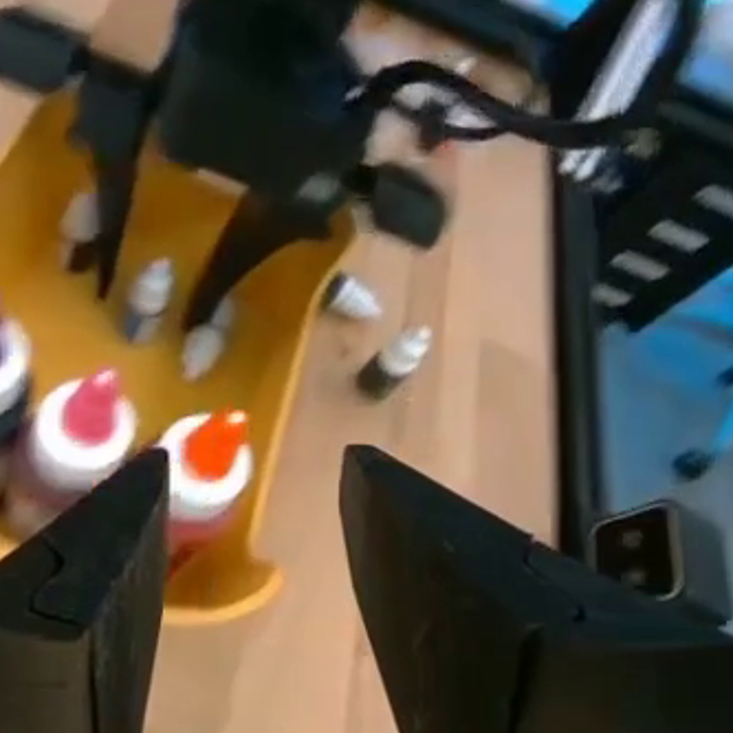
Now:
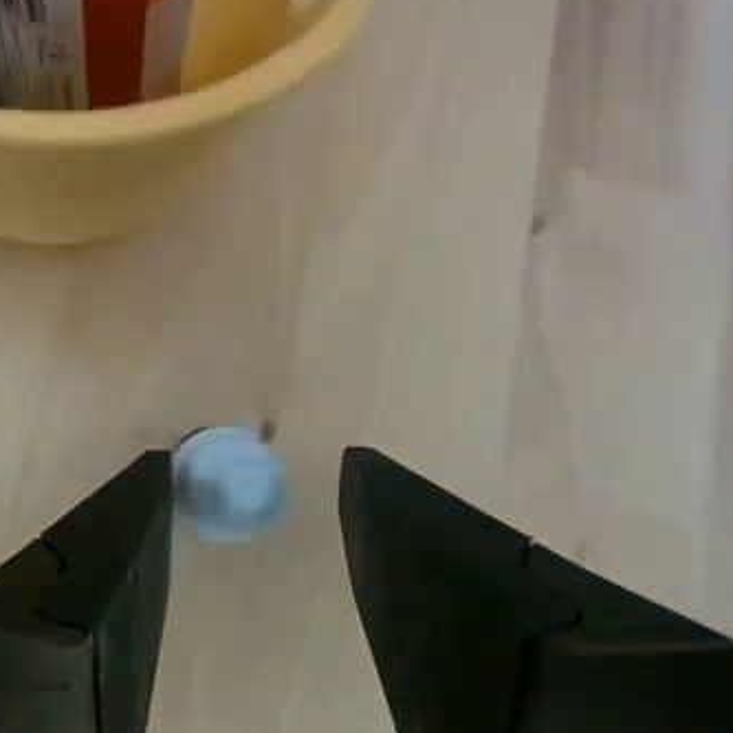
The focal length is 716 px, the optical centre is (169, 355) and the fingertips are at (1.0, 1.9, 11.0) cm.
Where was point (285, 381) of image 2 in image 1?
[220, 724]
